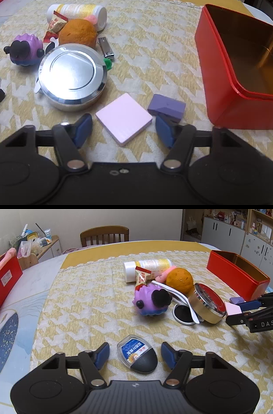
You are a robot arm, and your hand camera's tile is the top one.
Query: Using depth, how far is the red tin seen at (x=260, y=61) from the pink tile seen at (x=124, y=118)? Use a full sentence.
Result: A string stretched from the red tin seen at (x=260, y=61) to the pink tile seen at (x=124, y=118) would measure 26.9 cm.
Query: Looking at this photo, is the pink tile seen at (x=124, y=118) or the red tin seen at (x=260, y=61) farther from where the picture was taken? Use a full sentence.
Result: In this photo, of the pink tile seen at (x=124, y=118) and the red tin seen at (x=260, y=61), the more distant one is the red tin.
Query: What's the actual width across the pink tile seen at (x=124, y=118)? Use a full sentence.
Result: From the image, the width of the pink tile seen at (x=124, y=118) is estimated at 4.2 cm.
